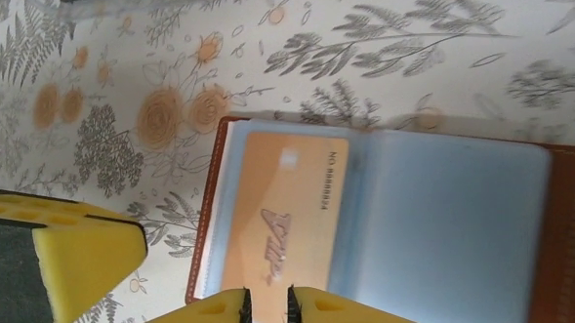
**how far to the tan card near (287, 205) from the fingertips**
Approximately 3.1 inches.

